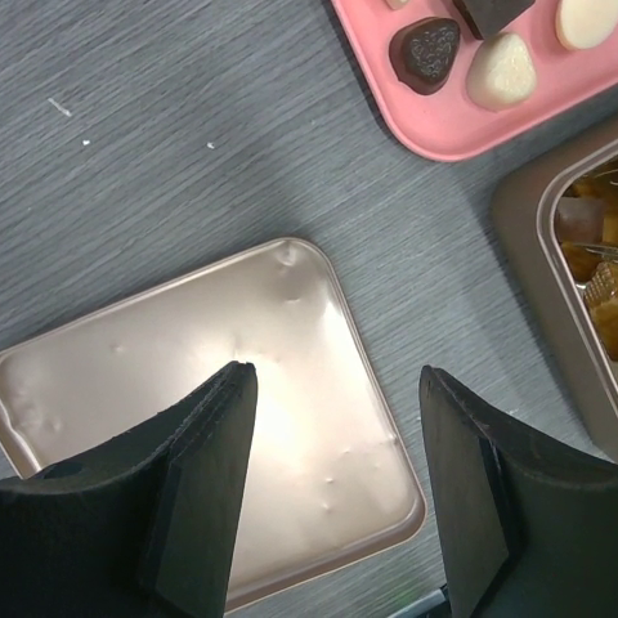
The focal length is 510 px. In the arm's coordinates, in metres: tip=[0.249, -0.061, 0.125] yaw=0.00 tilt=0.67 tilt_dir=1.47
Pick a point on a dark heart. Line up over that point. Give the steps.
Dark heart: at (426, 52)
Where the gripper would land: (320, 301)
Gap right in the picture ~ 0.045 m
Gap up in the picture ~ 0.113 m
Picture right, in the arm's axes = (cos(yaw), sin(yaw)) = (cos(0.00), sin(0.00)) = (1.000, 0.000)
Picture up, in the arm's axes = (-sin(yaw), cos(yaw)) = (0.000, 1.000)
Move = gap right * picture right + gap up * picture up = 0.045 * (1.000, 0.000) + 0.113 * (0.000, 1.000) = (0.045, 0.113) m
Target = tip + move = (0.249, -0.061) + (0.045, 0.113) = (0.294, 0.052) m
Distance to move = sqrt(0.045**2 + 0.113**2) = 0.122 m
Lined up before moving (within 0.02 m)? 0.122 >= 0.02, so no
